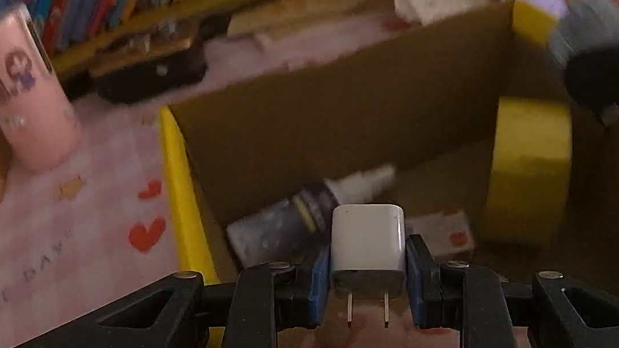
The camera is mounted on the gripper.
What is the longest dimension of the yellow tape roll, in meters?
around 0.083 m

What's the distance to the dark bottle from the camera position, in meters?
around 0.254 m

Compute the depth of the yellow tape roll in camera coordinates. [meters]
around 0.210 m

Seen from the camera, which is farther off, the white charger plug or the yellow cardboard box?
the yellow cardboard box

